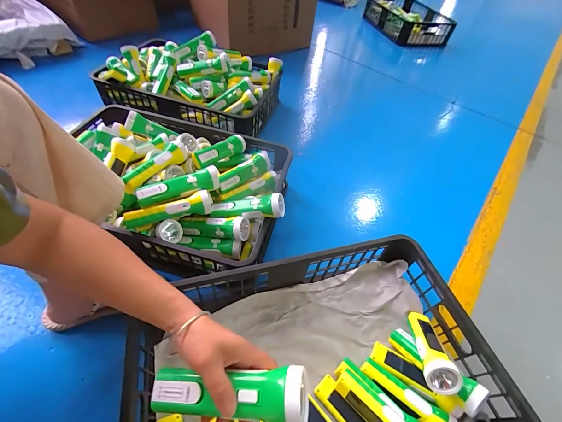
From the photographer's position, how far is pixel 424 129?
1671 mm

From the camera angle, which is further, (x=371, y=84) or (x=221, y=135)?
(x=371, y=84)

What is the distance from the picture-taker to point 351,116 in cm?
177.2

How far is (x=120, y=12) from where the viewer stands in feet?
4.337

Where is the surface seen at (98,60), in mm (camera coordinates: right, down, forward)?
(-885, -731, 1292)

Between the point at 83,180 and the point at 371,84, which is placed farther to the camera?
the point at 371,84

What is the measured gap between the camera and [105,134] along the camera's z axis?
0.712 m

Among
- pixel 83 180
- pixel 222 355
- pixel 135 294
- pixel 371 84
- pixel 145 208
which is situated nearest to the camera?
pixel 222 355

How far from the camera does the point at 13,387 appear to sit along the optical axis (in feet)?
1.596

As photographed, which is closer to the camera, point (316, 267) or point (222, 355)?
point (222, 355)

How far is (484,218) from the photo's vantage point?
878mm

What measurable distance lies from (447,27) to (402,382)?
8.196 feet

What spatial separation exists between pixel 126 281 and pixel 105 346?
12.68 inches

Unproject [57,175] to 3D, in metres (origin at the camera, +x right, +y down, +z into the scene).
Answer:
(-0.348, -0.056, 0.416)

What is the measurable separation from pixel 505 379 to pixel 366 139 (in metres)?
1.650

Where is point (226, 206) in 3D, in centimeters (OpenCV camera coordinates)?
(-12.5, -1.1, 61.6)

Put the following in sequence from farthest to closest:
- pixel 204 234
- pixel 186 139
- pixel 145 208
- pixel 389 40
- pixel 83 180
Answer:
pixel 389 40 > pixel 186 139 > pixel 204 234 > pixel 145 208 > pixel 83 180

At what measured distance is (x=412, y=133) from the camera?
171.7cm

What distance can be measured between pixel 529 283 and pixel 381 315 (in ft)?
3.873

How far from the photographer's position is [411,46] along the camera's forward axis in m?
2.106

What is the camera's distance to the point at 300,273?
593mm

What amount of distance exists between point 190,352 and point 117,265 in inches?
5.40

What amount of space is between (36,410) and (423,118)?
77.46 inches
